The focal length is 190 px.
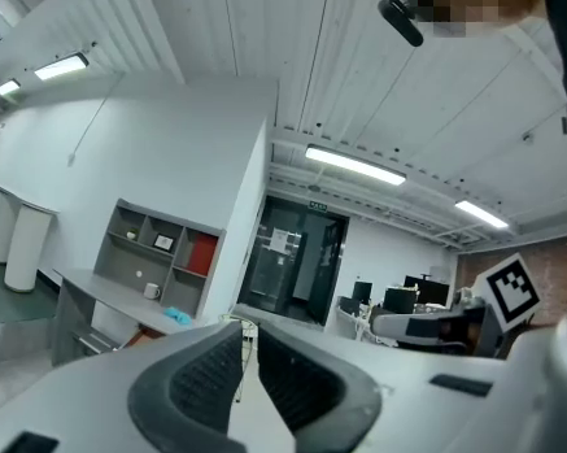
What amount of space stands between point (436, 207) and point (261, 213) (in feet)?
11.27

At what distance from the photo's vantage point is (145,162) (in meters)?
1.41

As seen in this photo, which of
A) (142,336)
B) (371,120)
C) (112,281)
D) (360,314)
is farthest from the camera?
(360,314)

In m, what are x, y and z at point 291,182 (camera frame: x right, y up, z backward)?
(0.164, 0.882, -3.869)

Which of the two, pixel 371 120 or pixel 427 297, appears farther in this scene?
pixel 427 297

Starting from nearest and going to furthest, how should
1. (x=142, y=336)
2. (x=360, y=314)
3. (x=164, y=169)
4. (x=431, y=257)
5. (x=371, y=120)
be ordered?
(x=142, y=336), (x=164, y=169), (x=371, y=120), (x=360, y=314), (x=431, y=257)

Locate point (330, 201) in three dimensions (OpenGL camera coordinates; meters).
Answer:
(0.956, 0.500, -3.973)

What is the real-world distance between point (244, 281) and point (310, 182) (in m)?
2.36

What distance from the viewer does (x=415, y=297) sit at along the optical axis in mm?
1941

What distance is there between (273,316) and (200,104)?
383.7cm

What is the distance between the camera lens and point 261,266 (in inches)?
158.35

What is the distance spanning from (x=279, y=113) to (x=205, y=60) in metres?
1.04

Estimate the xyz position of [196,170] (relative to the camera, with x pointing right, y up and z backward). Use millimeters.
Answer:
(-691, 455, -1435)

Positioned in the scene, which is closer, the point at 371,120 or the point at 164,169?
the point at 164,169

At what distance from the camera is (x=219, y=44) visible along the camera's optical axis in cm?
138.3

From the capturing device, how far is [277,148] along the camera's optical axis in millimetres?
2899

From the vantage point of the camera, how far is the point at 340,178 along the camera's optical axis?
3.17m

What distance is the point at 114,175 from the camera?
1361mm

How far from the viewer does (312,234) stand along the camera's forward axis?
4575 mm

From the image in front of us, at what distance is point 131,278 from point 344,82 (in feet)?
8.32

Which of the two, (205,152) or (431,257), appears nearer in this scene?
(205,152)

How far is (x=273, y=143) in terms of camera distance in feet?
8.97

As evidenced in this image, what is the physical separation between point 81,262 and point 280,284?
11.344 ft
